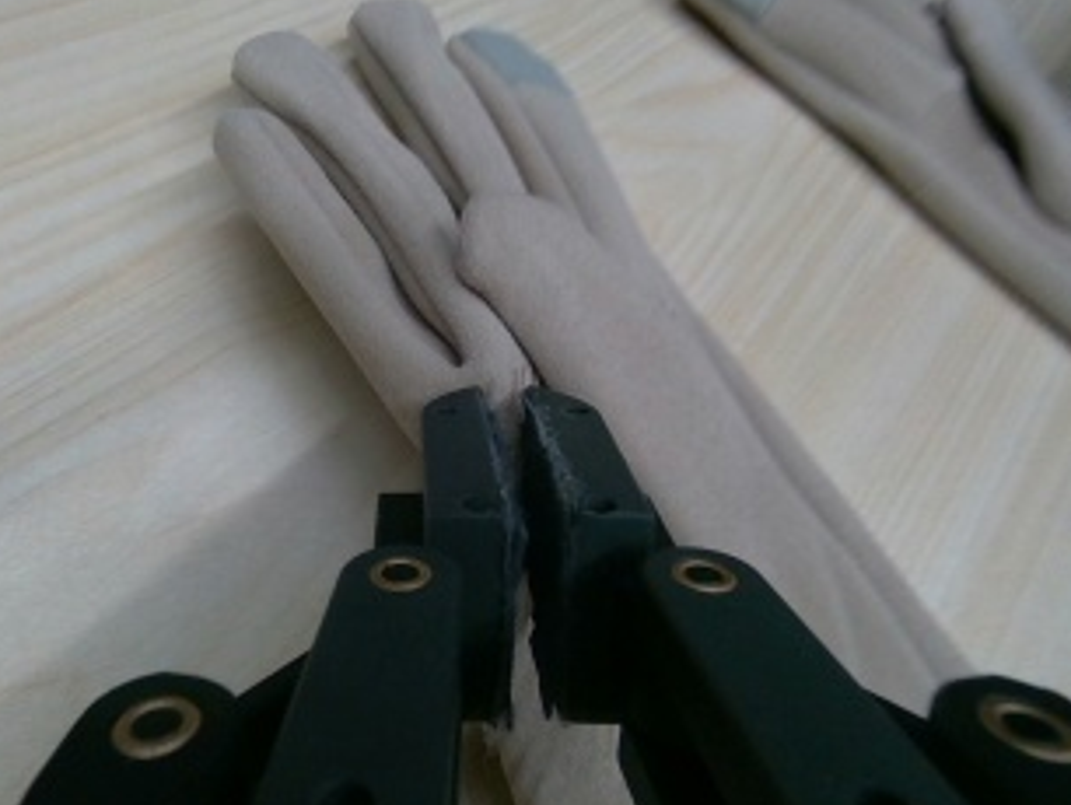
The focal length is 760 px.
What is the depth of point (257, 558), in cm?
12.1
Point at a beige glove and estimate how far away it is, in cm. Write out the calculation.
Location: (918, 82)
Edge pixels: (925, 210), (1041, 79)
Size in pixels = √((1041 - 925)² + (210 - 79)²) = 175 px
Actual size ≈ 4.7 cm
Depth = focal length · actual size / size in pixels = 760 · 4.7 / 175 = 20.4 cm
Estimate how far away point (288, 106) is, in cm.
14.6
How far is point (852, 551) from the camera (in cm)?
13.1
